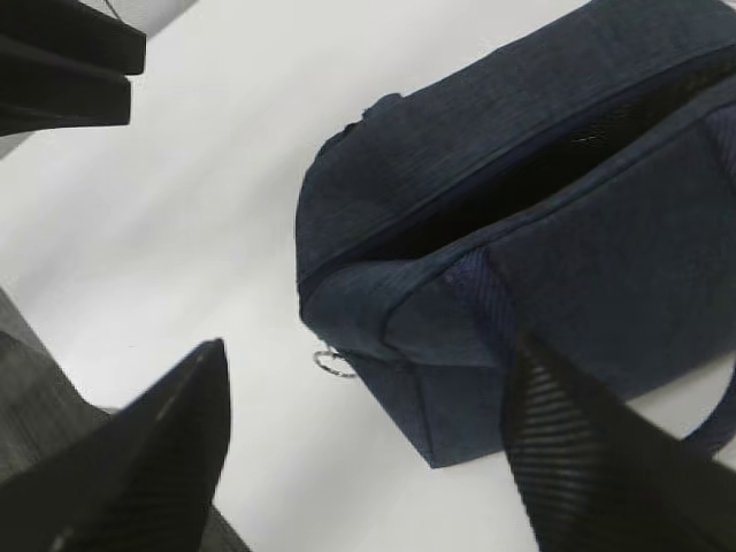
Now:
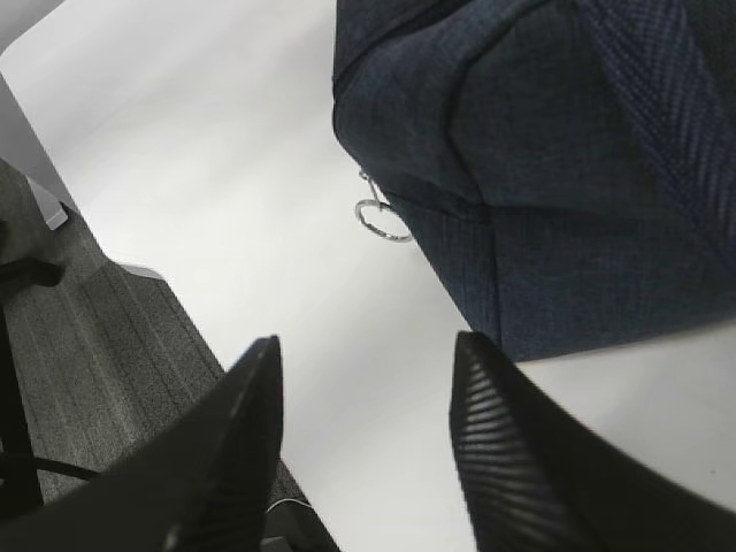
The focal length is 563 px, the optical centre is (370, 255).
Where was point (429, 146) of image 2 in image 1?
[371, 343]
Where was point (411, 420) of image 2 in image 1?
[368, 522]
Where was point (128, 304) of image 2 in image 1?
[61, 418]
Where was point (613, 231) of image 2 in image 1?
[496, 375]
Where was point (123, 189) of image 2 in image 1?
[95, 333]
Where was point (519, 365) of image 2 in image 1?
[448, 467]
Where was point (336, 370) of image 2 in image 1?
[303, 486]
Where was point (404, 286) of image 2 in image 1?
[353, 407]
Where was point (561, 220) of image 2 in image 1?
[462, 369]
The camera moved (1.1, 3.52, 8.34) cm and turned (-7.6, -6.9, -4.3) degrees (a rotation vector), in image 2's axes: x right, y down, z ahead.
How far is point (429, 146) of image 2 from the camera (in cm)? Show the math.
In image 1: (371, 343)
Lens distortion: small
With the camera's turn undone = (371, 343) rotated by (7.6, 6.9, 4.3) degrees = (435, 270)
Parallax in y = 270 - 146 = 124 px
Pixels from centre = 270 - 255 = 15 px
Depth = (focal length * move down - pixels from centre * move ahead) / parallax = (563 * 3.52 - 15 * 8.34) / 124 = (1981.76 - 125.1) / 124 = 1856.66 / 124 = 15.0 cm
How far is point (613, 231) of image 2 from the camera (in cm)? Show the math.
In image 1: (496, 375)
Lens distortion: small
With the camera's turn undone = (496, 375) rotated by (7.6, 6.9, 4.3) degrees = (559, 313)
Parallax in y = 313 - 231 = 82 px
Pixels from centre = 313 - 255 = 58 px
Depth = (focal length * move down - pixels from centre * move ahead) / parallax = (563 * 3.52 - 58 * 8.34) / 82 = (1981.76 - 483.72) / 82 = 1498.04 / 82 = 18.3 cm
